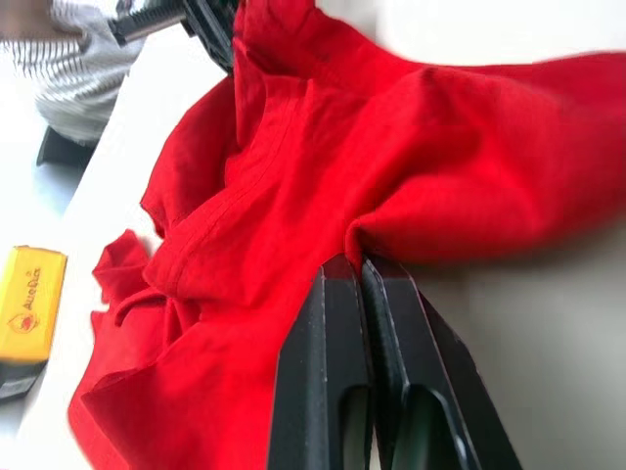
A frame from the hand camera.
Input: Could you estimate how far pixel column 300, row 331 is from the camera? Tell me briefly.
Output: Somewhere near 2.6 inches.
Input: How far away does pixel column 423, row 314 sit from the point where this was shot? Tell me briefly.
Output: The camera is 2.6 inches from pixel column 423, row 314.
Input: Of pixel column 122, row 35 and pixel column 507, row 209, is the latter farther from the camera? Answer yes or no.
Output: no
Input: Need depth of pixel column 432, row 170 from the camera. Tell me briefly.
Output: Approximately 3.8 inches.
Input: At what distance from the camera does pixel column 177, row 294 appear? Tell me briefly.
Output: Roughly 5.8 inches from the viewpoint.
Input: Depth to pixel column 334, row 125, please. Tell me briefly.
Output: The camera is 5.2 inches from pixel column 334, row 125.
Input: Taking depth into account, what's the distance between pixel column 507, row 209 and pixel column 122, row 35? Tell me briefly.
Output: Roughly 8.7 inches.
